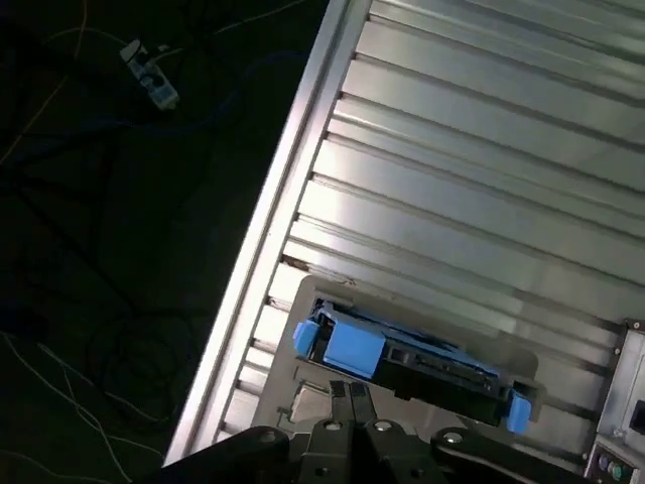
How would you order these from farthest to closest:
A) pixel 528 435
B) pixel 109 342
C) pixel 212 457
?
pixel 109 342, pixel 528 435, pixel 212 457

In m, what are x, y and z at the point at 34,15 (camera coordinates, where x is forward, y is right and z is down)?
(1.230, -0.896, -0.721)

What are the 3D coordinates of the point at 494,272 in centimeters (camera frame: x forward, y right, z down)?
(35.3, 15.3, 2.2)

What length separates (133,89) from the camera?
3.965ft

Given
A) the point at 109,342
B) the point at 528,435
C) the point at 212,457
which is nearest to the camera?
the point at 212,457

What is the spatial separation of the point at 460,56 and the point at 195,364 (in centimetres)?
109.9

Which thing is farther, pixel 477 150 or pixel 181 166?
pixel 181 166

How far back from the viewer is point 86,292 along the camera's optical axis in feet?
3.941

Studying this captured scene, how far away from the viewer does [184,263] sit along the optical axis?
1.193 metres

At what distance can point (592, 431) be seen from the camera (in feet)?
1.112

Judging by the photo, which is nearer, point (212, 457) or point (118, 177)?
point (212, 457)

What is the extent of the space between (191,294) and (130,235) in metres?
0.261

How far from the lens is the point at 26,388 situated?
1.211 metres

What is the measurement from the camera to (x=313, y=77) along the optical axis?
1.194ft

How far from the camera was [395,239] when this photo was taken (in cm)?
35.7

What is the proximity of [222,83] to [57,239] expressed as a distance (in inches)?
27.24

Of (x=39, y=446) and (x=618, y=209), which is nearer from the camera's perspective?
(x=618, y=209)

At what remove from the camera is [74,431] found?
120.4 centimetres

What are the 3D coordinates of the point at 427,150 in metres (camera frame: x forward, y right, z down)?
(0.361, 0.095, -0.088)

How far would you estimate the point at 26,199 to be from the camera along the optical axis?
91.3 cm

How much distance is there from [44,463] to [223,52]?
54.08 inches

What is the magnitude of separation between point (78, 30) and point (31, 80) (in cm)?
21.0

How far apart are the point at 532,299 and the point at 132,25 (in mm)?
1372
